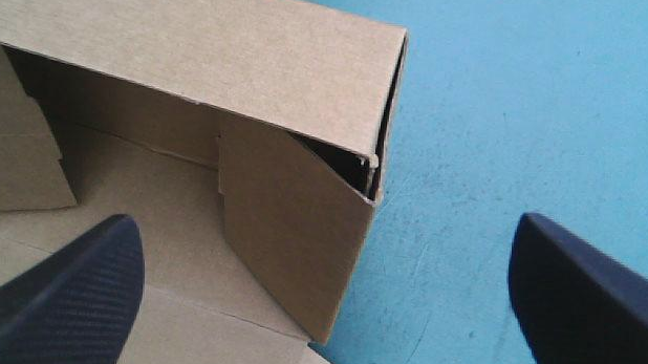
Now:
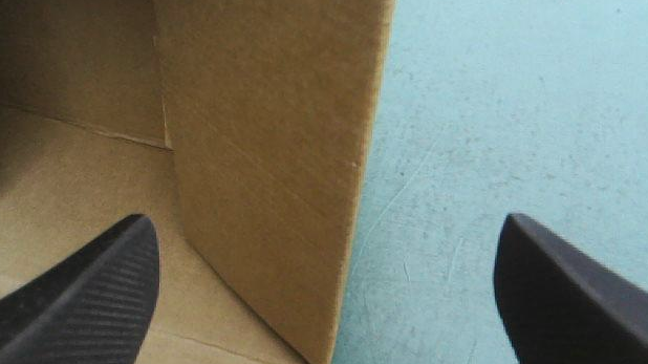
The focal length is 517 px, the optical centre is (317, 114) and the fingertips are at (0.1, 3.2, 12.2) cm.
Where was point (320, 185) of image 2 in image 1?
[328, 262]
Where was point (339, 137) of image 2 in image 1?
[342, 248]
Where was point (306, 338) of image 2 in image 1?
[312, 326]
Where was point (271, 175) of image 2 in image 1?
[297, 243]
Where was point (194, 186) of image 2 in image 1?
[239, 220]
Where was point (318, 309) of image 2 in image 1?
[320, 315]
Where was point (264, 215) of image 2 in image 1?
[290, 258]
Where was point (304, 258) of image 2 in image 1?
[314, 289]
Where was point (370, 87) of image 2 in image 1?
[361, 235]
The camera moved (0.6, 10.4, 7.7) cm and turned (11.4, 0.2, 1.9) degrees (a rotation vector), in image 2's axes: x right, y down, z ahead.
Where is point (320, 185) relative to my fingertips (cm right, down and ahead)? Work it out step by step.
In image 1: (328, 262)
Lens distortion: small
Corrected for the turn = (328, 262) rotated by (-11.4, -0.2, -1.9) degrees = (334, 381)
Shift in y = 381 - 185 = 196 px
Pixels from centre = 381 - 114 = 267 px
Depth = (focal length × move down - pixels from centre × move ahead) / shift = (517 × 10.4 - 267 × 7.7) / 196 = (5376.8 - 2055.9) / 196 = 3320.9 / 196 = 16.9 cm
Right of the camera = (x - centre x) × depth / focal length = (320 - 317) × 16.9 / 517 = 0.1 cm
Down from the camera = (y - centre y) × depth / focal length = (185 - 114) × 16.9 / 517 = 2.3 cm
From the fingertips = (right, down, depth) - fingertips = (0.1, 2.3, 16.9) - (0.1, 3.2, 12.2) = (0.0, -0.9, 4.7) cm
Is that point where the fingertips would close? no
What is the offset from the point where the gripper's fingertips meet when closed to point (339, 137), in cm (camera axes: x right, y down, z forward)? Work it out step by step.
In image 1: (342, 248)
Lens distortion: small
Corrected for the turn = (342, 248) rotated by (-11.4, -0.2, -1.9) degrees = (349, 364)
Shift in y = 364 - 137 = 227 px
Pixels from centre = 364 - 114 = 250 px
Depth = (focal length × move down - pixels from centre × move ahead) / shift = (517 × 10.4 - 250 × 7.7) / 227 = (5376.8 - 1925) / 227 = 3451.8 / 227 = 15.2 cm
Right of the camera = (x - centre x) × depth / focal length = (339 - 317) × 15.2 / 517 = 0.6 cm
Down from the camera = (y - centre y) × depth / focal length = (137 - 114) × 15.2 / 517 = 0.7 cm
From the fingertips = (right, down, depth) - fingertips = (0.6, 0.7, 15.2) - (0.1, 3.2, 12.2) = (0.5, -2.5, 3.0) cm
Is that point where the fingertips would close? no
